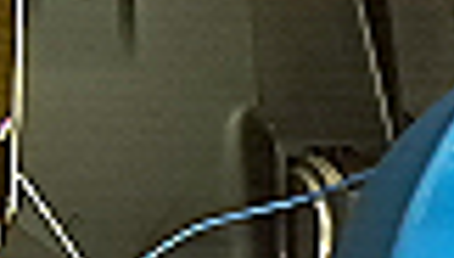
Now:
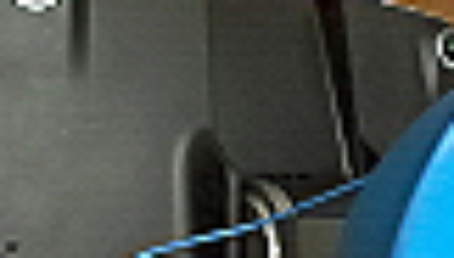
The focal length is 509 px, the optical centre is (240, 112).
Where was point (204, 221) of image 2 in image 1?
[255, 194]
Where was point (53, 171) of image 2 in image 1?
[109, 148]
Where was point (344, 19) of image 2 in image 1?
out of view
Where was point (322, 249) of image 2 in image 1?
hidden
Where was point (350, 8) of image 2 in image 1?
out of view
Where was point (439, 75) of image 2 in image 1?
out of view
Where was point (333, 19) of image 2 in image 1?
out of view
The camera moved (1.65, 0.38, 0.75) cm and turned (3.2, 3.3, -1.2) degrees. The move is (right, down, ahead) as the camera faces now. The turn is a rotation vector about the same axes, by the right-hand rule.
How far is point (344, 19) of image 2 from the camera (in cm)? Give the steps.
In image 1: out of view, so can't triangulate
Estimated depth ≈ 63.5 cm
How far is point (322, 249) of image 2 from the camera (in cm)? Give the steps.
In image 1: hidden, so can't triangulate
Estimated depth ≈ 41.4 cm
